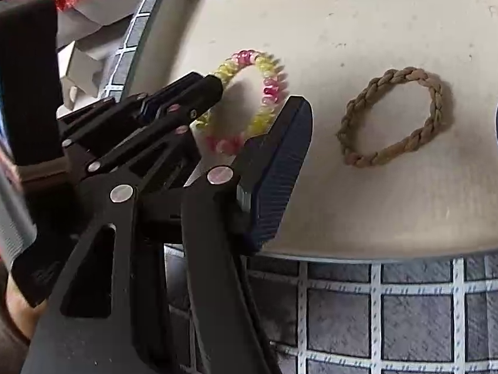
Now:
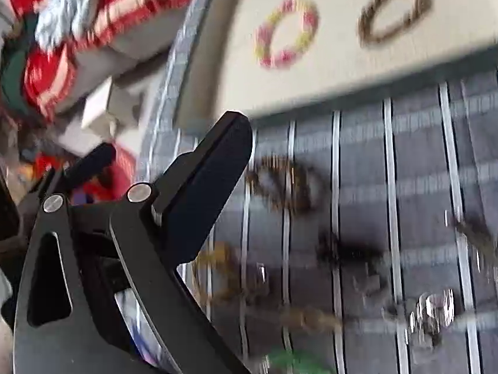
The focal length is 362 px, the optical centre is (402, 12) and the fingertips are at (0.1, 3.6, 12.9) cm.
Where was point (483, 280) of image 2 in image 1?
out of view
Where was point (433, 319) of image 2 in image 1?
out of view
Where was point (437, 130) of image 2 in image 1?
[444, 306]
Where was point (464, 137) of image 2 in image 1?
[479, 319]
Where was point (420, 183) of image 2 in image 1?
[413, 366]
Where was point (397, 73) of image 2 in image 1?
[395, 239]
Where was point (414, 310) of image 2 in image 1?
out of view
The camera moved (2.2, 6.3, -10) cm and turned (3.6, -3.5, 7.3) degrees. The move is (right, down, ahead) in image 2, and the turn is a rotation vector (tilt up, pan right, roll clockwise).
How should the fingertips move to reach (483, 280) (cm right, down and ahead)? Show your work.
Match in image 1: out of view, so can't triangulate
Depth by eye ≈ 14.7 cm
Right of the camera ≈ 4.2 cm
Down from the camera ≈ 14.0 cm
Offset = (right, down, depth) − fingertips = (4.2, 14.0, 14.7) − (0.1, 3.6, 12.9) = (4.1, 10.4, 1.8) cm
Would the fingertips close on that exact spot? no
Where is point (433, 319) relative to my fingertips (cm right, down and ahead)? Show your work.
Match in image 1: out of view, so can't triangulate
Depth by eye ≈ 14.0 cm
Right of the camera ≈ 1.7 cm
Down from the camera ≈ 16.3 cm
Offset = (right, down, depth) − fingertips = (1.7, 16.3, 14.0) − (0.1, 3.6, 12.9) = (1.6, 12.7, 1.1) cm
Would the fingertips close on that exact spot? no
